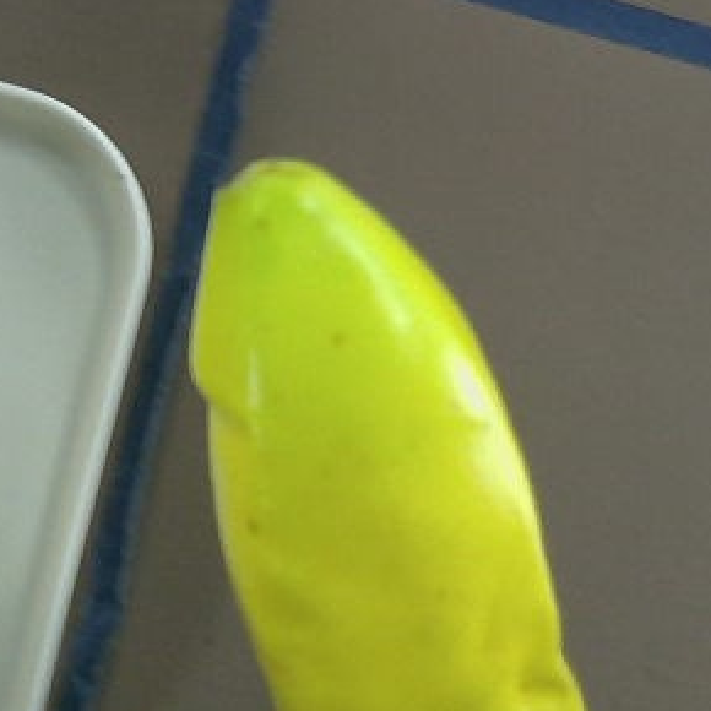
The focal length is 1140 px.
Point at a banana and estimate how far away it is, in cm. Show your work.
Position in the image: (378, 516)
Edge pixels: (219, 521), (519, 448)
Size in pixels = √((519 - 219)² + (521 - 448)²) = 309 px
Real size ≈ 4.4 cm
Distance from the camera = focal length · real size / size in pixels = 1140 · 4.4 / 309 = 16.2 cm
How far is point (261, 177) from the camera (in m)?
0.18
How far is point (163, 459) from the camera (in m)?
0.26
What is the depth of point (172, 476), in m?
0.26
